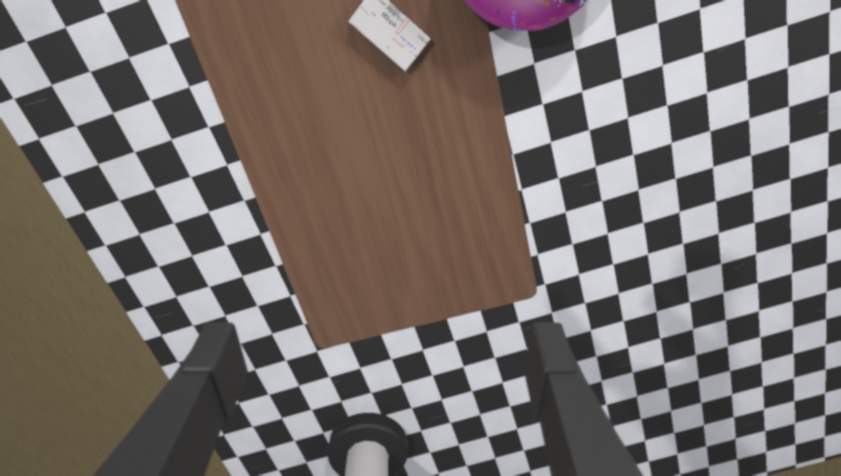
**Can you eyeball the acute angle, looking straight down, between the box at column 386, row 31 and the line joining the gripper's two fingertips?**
approximately 40°

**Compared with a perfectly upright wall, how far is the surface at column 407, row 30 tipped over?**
approximately 90°

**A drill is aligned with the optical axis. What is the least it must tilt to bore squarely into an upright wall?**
approximately 67°

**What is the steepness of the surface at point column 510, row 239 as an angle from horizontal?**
approximately 0°

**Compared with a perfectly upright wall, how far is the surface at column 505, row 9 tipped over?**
approximately 48°

